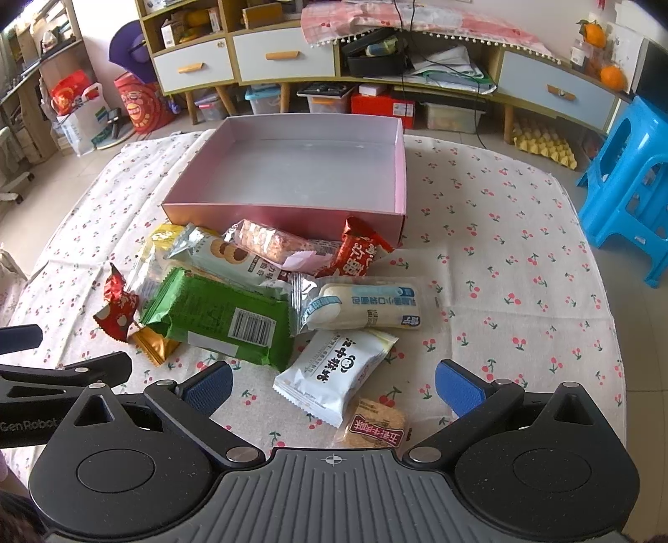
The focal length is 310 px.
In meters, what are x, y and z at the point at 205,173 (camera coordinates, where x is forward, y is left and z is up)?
(0.365, 0.170, 0.151)

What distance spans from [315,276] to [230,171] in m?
0.238

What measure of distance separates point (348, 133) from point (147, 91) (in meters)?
1.328

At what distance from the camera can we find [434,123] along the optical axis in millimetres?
995

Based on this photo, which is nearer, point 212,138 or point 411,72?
point 212,138

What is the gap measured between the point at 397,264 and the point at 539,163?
102.7cm

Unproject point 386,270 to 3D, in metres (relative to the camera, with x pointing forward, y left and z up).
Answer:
(0.291, -0.049, 0.016)

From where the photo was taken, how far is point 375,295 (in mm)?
245

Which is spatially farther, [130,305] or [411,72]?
[411,72]

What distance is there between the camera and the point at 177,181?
1.022ft

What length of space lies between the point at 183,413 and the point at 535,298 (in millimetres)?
307

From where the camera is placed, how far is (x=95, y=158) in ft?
4.006

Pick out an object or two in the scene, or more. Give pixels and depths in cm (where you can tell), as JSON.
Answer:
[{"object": "small round biscuit pack", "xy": [375, 426], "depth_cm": 19.4}, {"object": "white pack", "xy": [334, 371], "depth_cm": 21.8}, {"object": "green pack", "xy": [221, 317], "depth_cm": 20.7}, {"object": "blue plastic stool", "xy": [626, 188]}]

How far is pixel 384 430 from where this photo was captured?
0.192 metres

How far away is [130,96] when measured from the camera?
1.048m

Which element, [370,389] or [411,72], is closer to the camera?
[370,389]

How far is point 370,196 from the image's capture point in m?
0.347

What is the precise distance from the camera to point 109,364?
0.136 metres
